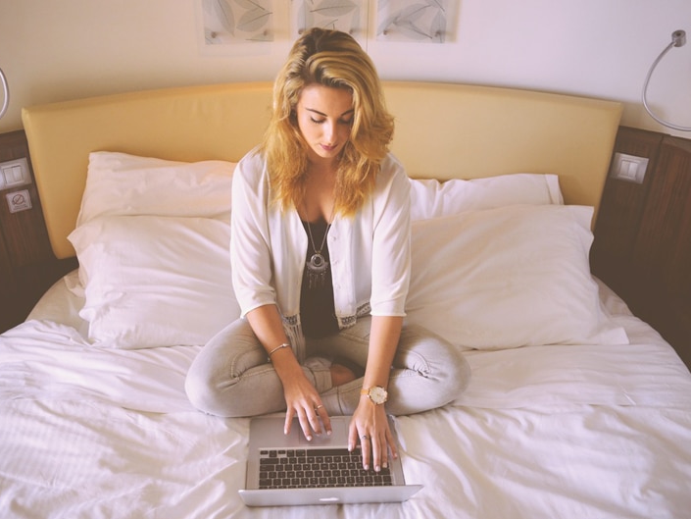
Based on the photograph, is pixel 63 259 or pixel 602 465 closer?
pixel 602 465

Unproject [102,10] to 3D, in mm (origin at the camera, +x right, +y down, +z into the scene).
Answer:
(-776, -795, 1975)

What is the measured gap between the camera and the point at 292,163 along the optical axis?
153 centimetres

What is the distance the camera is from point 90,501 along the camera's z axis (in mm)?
1271

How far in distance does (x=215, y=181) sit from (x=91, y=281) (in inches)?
19.4

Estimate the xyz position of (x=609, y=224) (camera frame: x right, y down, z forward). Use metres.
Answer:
(0.96, -0.13, 2.26)

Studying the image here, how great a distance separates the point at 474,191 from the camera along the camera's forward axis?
2.11 meters

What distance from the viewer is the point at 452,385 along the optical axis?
1514mm

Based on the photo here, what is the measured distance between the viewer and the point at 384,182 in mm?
1568

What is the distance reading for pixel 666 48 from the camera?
6.44 feet

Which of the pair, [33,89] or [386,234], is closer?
[386,234]

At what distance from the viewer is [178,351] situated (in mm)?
1715

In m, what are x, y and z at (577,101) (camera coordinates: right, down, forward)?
(0.78, -0.53, 2.10)

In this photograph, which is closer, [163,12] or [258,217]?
[258,217]

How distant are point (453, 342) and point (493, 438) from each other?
0.35 m

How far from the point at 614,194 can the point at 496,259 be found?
642mm

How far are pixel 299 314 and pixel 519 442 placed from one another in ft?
2.11

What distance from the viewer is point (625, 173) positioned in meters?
2.17

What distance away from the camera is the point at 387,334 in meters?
1.55

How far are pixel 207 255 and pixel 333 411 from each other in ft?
2.11

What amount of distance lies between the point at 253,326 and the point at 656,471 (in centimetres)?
100
